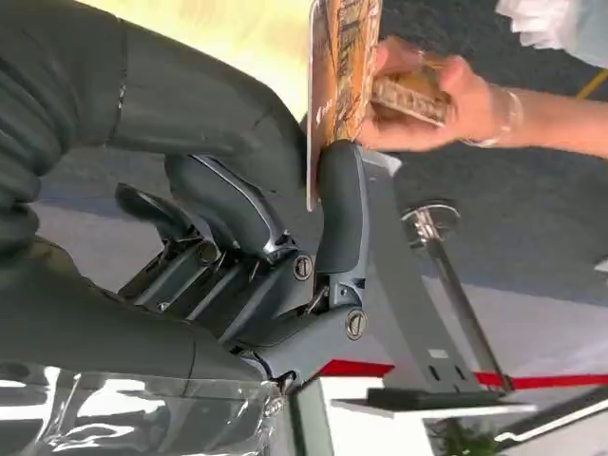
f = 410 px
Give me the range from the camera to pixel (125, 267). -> Approximately 76.7 in
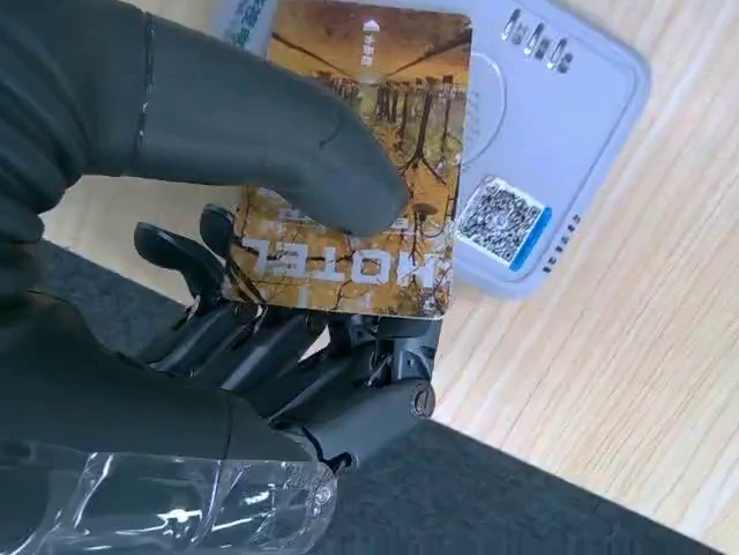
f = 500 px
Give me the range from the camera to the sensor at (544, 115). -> Approximately 6.4 in
